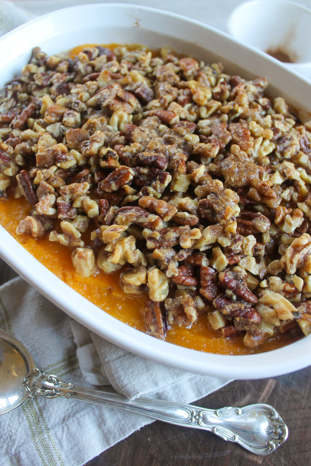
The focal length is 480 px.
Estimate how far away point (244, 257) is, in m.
0.258
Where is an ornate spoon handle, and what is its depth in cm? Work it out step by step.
Pixel: (220, 422)
Endpoints: (24, 381), (287, 434)
Span in the image = √((287 − 24)² + (434 − 381)²) = 268 px
Physical span ≈ 15.2 cm
Distance = focal length × physical span / span in the image = 480 × 15.2 / 268 = 27.2 cm
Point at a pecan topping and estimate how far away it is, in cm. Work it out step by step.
Pixel: (137, 217)
Endpoints: (115, 213), (162, 223)
Span in the image = √((162 − 115)² + (223 − 213)²) = 48 px
Physical span ≈ 2.5 cm
Distance = focal length × physical span / span in the image = 480 × 2.5 / 48 = 25.0 cm
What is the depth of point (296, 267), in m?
0.255
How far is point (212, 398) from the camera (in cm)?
28.5
